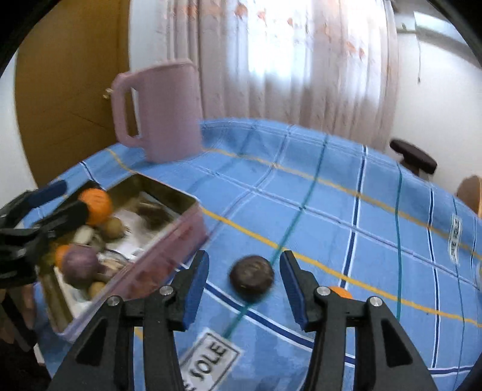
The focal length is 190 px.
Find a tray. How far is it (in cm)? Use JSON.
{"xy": [169, 241], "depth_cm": 15.3}
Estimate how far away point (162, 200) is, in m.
0.239
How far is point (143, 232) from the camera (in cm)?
20.7
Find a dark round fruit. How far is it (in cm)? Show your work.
Pixel: (251, 278)
Edge pixels: (235, 293), (268, 260)
Size in the image = sqrt((268 - 235)^2 + (293 - 260)^2) = 47 px
Actual size: about 3.9 cm
Depth = focal length * actual size / size in the image = 190 * 3.9 / 47 = 15.8 cm
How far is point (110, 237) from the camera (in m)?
0.189
